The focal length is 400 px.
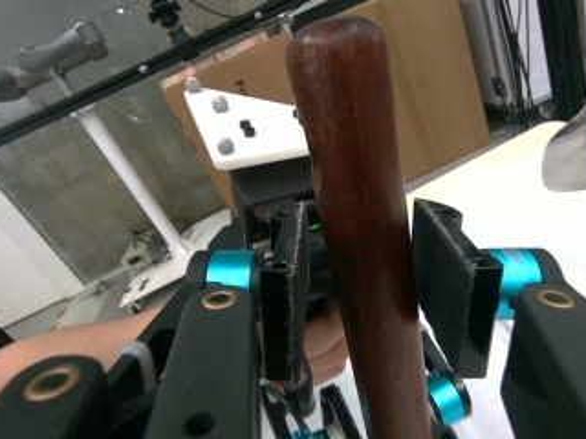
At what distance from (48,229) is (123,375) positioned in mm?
3049

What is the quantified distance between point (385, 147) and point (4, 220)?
3.130 m

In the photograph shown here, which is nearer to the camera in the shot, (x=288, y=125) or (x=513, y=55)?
(x=288, y=125)

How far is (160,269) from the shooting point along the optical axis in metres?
2.317

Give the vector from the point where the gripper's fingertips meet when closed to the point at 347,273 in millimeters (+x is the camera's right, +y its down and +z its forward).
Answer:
(-2, 6, -7)

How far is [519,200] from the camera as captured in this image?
18.41 inches

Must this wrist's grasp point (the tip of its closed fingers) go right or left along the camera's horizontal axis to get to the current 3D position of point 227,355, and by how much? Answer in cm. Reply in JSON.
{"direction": "left", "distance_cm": 2.6}

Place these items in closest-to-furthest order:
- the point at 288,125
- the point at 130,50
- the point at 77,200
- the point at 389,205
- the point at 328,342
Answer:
1. the point at 389,205
2. the point at 288,125
3. the point at 328,342
4. the point at 130,50
5. the point at 77,200

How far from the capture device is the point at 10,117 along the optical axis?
8.034ft

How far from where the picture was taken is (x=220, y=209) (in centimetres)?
281.9

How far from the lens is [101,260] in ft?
9.240

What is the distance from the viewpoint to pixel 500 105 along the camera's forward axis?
6.802 feet

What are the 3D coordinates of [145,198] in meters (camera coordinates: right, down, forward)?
(-0.808, -0.117, 2.251)

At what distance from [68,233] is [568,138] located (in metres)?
2.944

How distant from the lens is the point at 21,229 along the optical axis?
266.3 cm

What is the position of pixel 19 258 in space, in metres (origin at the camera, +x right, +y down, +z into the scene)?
(-1.806, 0.261, 2.741)

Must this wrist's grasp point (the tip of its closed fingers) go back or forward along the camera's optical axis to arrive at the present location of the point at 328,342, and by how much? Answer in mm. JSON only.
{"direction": "forward", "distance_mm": 86}

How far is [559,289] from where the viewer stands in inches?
2.66

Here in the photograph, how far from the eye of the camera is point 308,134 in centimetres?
9.4

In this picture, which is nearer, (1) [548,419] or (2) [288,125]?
(1) [548,419]

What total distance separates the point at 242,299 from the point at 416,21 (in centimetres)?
202.3

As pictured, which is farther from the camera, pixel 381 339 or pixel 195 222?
pixel 195 222

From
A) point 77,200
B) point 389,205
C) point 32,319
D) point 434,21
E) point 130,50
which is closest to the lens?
point 389,205

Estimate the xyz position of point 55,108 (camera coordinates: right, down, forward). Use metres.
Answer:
(-0.635, -0.298, 1.107)

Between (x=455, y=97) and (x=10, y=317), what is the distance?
3232mm

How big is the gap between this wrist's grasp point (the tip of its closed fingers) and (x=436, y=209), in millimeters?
27

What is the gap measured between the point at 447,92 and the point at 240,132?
2.043 m
